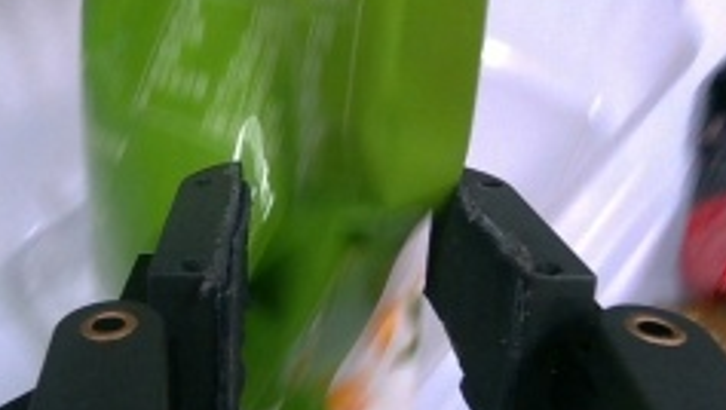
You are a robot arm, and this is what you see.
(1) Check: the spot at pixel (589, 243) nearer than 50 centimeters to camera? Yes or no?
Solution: Yes.
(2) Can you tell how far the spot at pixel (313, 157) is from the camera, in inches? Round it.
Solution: 4
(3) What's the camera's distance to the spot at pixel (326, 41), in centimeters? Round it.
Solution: 9
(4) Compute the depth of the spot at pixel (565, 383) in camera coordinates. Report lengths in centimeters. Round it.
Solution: 8
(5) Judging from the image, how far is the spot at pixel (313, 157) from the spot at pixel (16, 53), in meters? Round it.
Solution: 0.13
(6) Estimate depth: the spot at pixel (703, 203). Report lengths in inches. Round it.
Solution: 10
